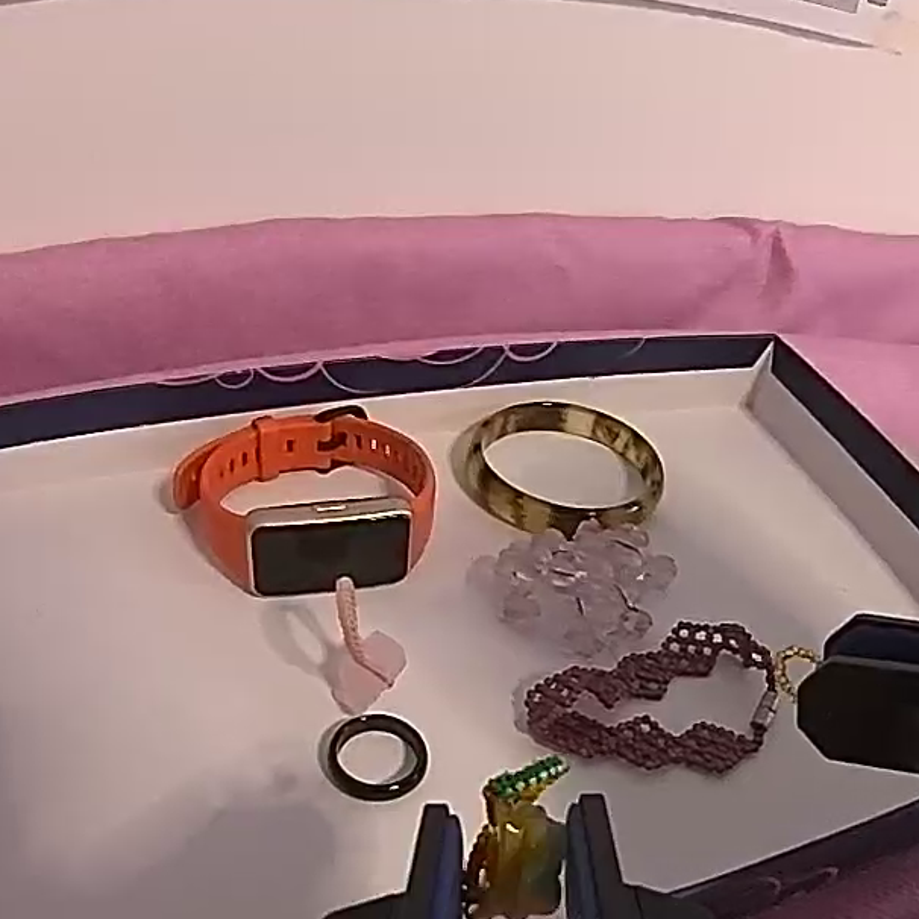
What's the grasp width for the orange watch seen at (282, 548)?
7.0 centimetres wide.

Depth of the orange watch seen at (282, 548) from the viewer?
Looks like 22.8 centimetres.

